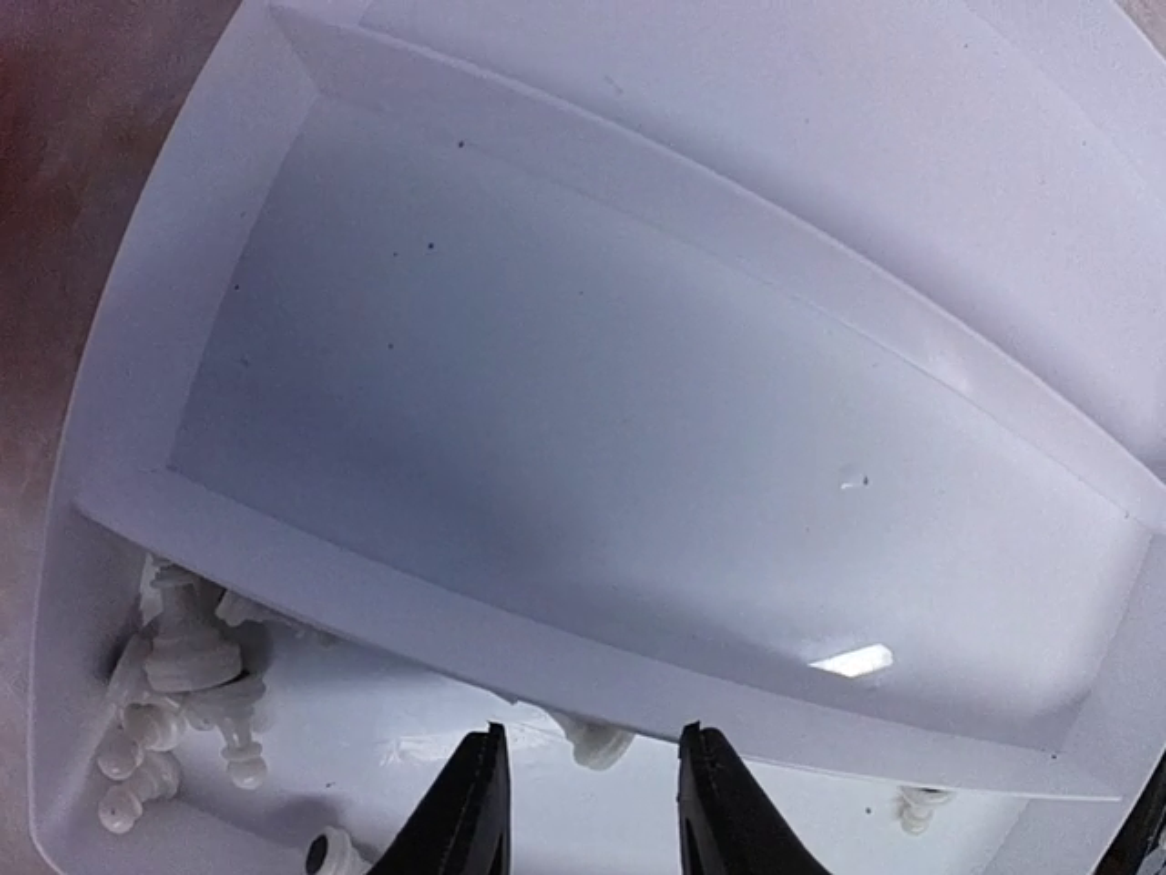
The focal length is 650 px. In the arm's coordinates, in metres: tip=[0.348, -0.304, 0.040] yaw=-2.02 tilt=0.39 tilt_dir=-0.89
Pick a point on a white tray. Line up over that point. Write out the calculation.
White tray: at (480, 365)
Where the gripper would land: (584, 731)
Error right in the image: about -0.014 m
Error up in the image: about 0.062 m
Image right, in the arm's axes = (cos(yaw), sin(yaw)) = (cos(-2.02), sin(-2.02)) = (-0.434, -0.901)
Image up, in the arm's axes = (-sin(yaw), cos(yaw)) = (0.901, -0.434)
Move = error right * image right + error up * image up = -0.014 * (-0.434, -0.901) + 0.062 * (0.901, -0.434) = (0.062, -0.014) m
Target = tip + move = (0.348, -0.304) + (0.062, -0.014) = (0.410, -0.318) m
Length of the move = sqrt(0.062^2 + (-0.014)^2) = 0.064 m
Already lined up (within 0.02 m)? 0.064 >= 0.02, so no
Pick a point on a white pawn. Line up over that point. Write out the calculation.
White pawn: at (155, 779)
Where the gripper would land: (584, 731)
Error right in the image: about -0.094 m
Error up in the image: about -0.024 m
Image right, in the arm's axes = (cos(yaw), sin(yaw)) = (cos(-2.02), sin(-2.02)) = (-0.434, -0.901)
Image up, in the arm's axes = (-sin(yaw), cos(yaw)) = (0.901, -0.434)
Move = error right * image right + error up * image up = -0.094 * (-0.434, -0.901) + (-0.024) * (0.901, -0.434) = (0.019, 0.095) m
Target = tip + move = (0.348, -0.304) + (0.019, 0.095) = (0.367, -0.209) m
Length of the move = sqrt(0.019^2 + 0.095^2) = 0.097 m
Already lined up (within 0.02 m)? 0.097 >= 0.02, so no
